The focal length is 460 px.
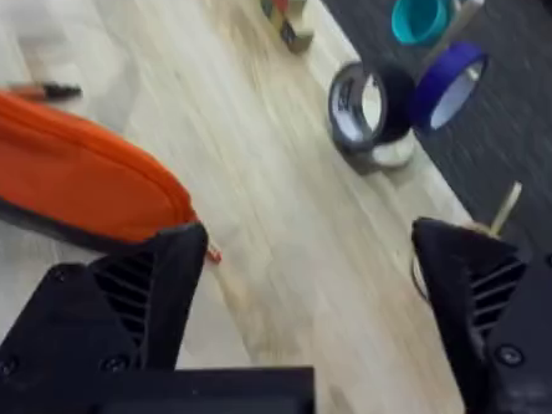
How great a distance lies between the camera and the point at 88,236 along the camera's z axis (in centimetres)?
40.8

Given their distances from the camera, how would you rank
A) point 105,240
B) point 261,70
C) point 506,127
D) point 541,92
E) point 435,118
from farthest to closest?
point 541,92 > point 506,127 > point 261,70 > point 435,118 > point 105,240

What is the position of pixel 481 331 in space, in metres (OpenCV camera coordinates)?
(0.055, 0.033, 0.118)

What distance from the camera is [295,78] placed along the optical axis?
58.1 centimetres

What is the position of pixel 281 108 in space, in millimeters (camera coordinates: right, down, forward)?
(7, -119, 551)

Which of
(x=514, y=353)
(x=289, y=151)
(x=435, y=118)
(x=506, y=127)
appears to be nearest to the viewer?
(x=514, y=353)

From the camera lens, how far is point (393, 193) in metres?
0.528

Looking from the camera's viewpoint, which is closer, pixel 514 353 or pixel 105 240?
pixel 514 353

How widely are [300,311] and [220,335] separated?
0.077 m

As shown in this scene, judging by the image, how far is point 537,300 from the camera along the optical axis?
0.118 metres

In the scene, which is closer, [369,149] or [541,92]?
[369,149]

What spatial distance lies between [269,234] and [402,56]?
1.889 meters

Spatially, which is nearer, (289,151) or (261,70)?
(289,151)

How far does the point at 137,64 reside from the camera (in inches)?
20.82

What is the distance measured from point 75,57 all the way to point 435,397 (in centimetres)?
50.9

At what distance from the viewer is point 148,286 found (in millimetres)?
148

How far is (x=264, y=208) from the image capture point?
1.561 ft

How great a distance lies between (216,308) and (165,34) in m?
0.348

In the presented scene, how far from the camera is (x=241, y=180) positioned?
1.595 ft

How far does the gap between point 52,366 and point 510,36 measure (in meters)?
2.872

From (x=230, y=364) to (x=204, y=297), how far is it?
0.206 ft

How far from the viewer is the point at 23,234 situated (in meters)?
0.405

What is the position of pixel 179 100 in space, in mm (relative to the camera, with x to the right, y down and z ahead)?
(-108, -121, 519)
